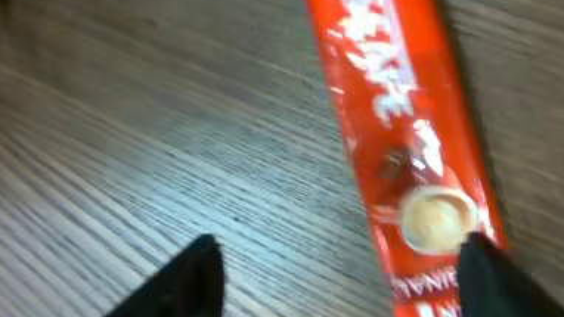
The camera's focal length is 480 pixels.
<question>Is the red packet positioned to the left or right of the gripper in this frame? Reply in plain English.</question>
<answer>From what I can see, right.</answer>
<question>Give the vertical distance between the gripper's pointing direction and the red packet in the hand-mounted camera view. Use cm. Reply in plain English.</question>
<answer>Jog 2.3 cm up.</answer>
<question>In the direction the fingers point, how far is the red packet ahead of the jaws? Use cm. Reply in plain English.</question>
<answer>3.0 cm forward.</answer>
